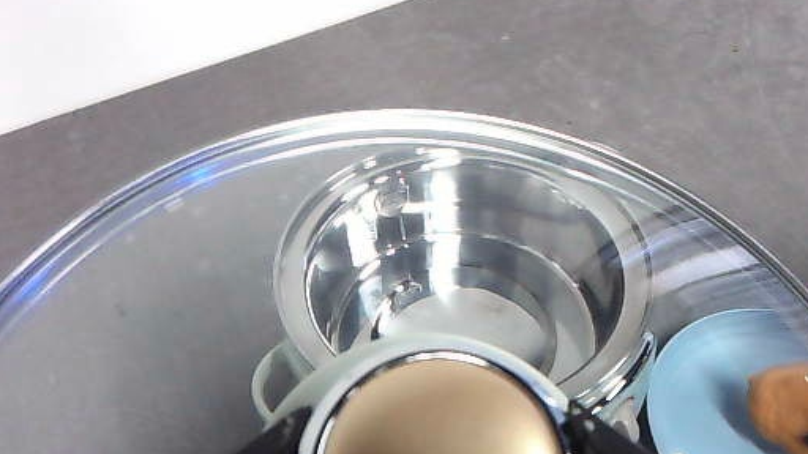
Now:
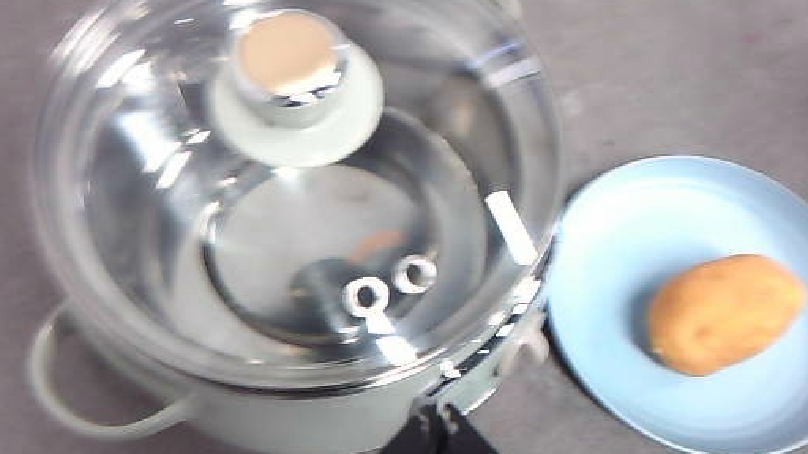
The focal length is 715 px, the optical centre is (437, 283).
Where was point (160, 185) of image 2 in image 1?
[358, 277]
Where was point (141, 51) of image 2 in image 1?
[361, 182]
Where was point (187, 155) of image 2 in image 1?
[378, 262]
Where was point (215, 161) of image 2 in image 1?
[396, 271]
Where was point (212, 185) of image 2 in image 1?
[389, 286]
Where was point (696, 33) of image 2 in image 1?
[801, 214]
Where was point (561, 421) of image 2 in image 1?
out of view
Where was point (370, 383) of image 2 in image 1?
hidden
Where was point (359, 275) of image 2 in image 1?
hidden
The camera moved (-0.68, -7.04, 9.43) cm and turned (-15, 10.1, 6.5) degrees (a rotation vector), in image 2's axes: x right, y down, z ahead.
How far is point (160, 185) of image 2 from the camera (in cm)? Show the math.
In image 1: (358, 277)
Lens distortion: small
Without the rotation = (358, 277) rotated by (15, -10.1, -6.5) degrees = (209, 98)
Parallax in y = 98 − 185 = -87 px
Pixels from centre = 98 − 283 = -185 px
Depth = (focal length × move down − pixels from centre × move ahead) / parallax = (715 × (-7.04) − (-185) × 9.43) / (-87) = (-5033.6 − (-1744.55)) / (-87) = -3289.05 / (-87) = 37.8 cm
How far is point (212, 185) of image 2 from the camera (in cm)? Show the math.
In image 1: (389, 286)
Lens distortion: small
Without the rotation = (389, 286) rotated by (15, -10.1, -6.5) degrees = (245, 105)
Parallax in y = 105 − 185 = -80 px
Pixels from centre = 105 − 283 = -178 px
Depth = (focal length × move down − pixels from centre × move ahead) / parallax = (715 × (-7.04) − (-178) × 9.43) / (-80) = (-5033.6 − (-1678.54)) / (-80) = -3355.06 / (-80) = 41.9 cm
